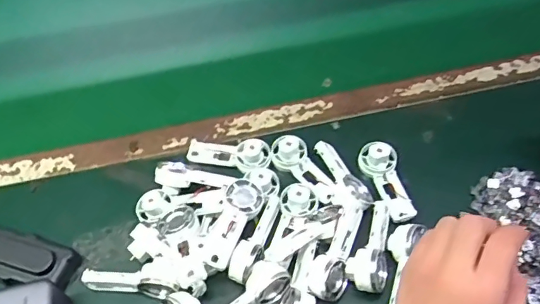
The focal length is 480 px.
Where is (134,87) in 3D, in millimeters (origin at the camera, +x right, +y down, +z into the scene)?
(-192, -92, 676)

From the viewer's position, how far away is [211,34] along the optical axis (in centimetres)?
72.8

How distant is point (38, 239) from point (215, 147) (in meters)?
0.204

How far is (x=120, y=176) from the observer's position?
54.5cm

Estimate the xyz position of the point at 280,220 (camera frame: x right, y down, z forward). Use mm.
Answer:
(11, 71, 499)

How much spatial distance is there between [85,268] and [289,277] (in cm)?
20.1

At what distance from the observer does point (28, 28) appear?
86.4 centimetres

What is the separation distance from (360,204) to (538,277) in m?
0.178

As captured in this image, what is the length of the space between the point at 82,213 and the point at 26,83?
1.008ft

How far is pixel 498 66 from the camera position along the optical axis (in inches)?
24.23

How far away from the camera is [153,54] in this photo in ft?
2.420

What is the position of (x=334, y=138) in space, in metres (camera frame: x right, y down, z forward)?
(0.074, -0.016, 0.548)

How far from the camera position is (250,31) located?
723 millimetres

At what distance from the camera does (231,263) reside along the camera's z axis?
0.449 meters

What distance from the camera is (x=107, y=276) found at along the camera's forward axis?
45.1cm

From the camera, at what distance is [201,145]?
0.548 m

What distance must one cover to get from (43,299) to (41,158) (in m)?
0.206

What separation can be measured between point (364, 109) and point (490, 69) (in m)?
0.177

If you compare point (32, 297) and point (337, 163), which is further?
point (337, 163)

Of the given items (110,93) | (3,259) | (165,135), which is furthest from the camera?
(110,93)

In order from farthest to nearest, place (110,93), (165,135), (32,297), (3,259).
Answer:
(110,93) → (165,135) → (3,259) → (32,297)

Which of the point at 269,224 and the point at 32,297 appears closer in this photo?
the point at 32,297

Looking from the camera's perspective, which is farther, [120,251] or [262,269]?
[120,251]
